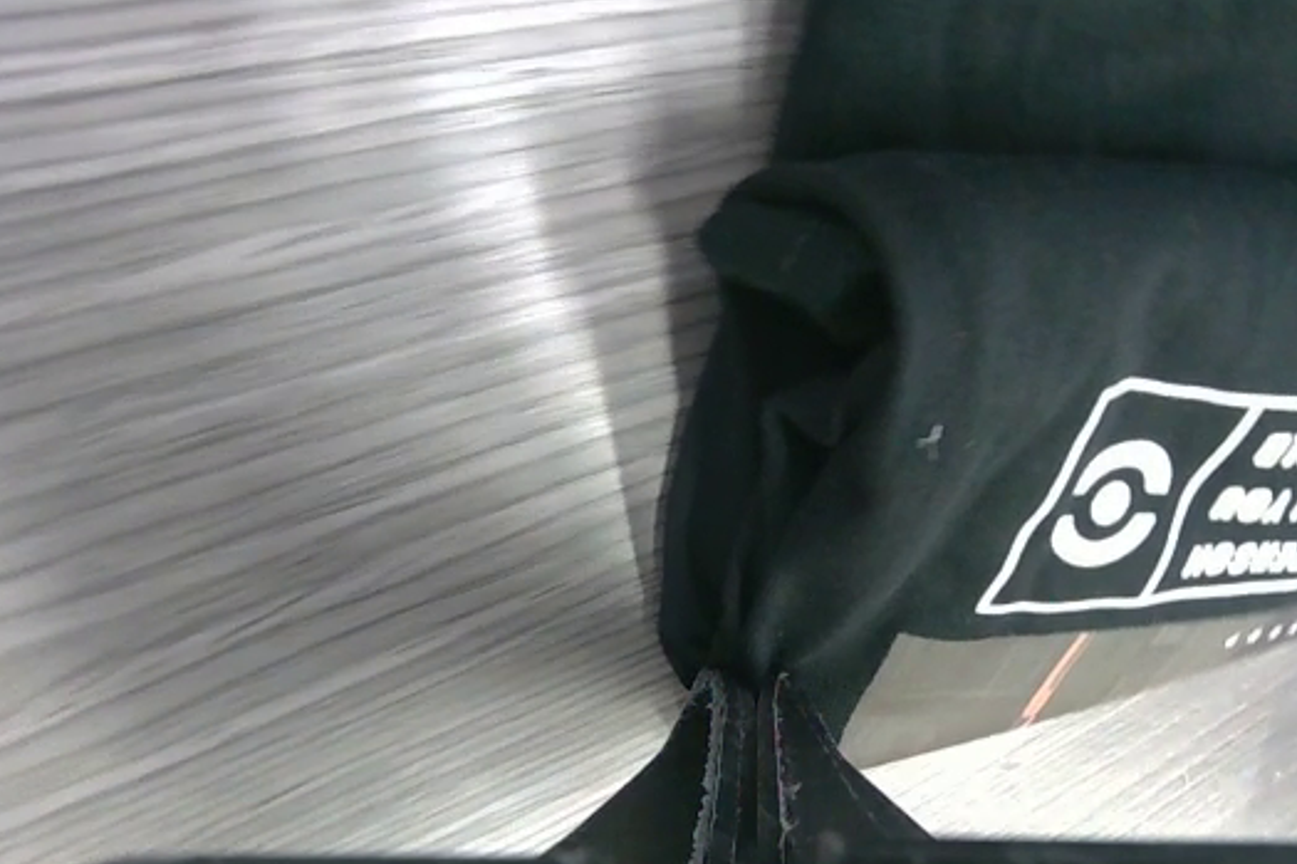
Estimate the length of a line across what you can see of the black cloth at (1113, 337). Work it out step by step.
Real span ~ 7.0 cm
Opposite edges: (1113, 162), (1113, 622)
Span in the image = 622 - 162 = 460 px
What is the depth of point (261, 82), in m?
0.089
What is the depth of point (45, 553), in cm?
9.7
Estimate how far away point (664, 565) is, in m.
0.138
